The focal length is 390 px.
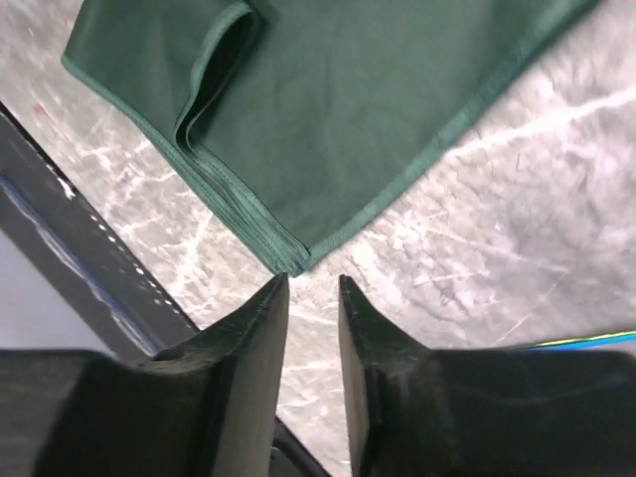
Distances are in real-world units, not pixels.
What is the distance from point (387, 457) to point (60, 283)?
17.48 inches

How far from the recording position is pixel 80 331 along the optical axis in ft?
1.358

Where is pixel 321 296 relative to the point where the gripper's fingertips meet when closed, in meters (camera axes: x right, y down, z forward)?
(0.002, 0.026, 0.139)

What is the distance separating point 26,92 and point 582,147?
41.7 cm

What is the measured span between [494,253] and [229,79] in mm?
199

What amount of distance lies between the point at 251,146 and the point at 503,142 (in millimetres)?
156

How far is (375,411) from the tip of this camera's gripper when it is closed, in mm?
99

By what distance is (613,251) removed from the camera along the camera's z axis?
20.8 cm

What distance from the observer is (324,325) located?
296 mm

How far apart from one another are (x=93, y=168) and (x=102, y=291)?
0.402 feet

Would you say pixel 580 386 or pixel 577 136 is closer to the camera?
pixel 580 386

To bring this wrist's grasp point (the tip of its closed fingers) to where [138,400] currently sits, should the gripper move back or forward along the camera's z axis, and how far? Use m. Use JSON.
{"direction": "back", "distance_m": 0.107}

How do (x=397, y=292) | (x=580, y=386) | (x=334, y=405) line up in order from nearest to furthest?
(x=580, y=386), (x=397, y=292), (x=334, y=405)

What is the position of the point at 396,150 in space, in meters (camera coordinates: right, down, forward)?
(0.041, -0.050, 0.230)

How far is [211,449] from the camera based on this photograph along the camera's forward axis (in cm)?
6.3

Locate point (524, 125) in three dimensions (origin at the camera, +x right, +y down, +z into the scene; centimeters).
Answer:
(10.4, -5.8, 20.3)

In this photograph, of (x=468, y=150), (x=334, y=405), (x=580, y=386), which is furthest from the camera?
(x=334, y=405)

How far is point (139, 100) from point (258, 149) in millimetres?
104

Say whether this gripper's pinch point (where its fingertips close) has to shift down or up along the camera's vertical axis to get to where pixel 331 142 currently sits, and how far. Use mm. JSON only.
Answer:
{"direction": "up", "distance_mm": 77}

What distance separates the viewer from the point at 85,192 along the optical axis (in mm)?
345

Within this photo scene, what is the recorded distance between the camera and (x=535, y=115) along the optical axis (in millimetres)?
200

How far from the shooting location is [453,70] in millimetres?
205

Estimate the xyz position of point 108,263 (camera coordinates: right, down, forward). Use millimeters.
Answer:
(-203, 26, 363)

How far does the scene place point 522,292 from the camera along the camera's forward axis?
233 mm

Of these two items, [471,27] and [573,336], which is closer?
[471,27]

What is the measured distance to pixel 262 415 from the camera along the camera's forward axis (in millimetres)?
98
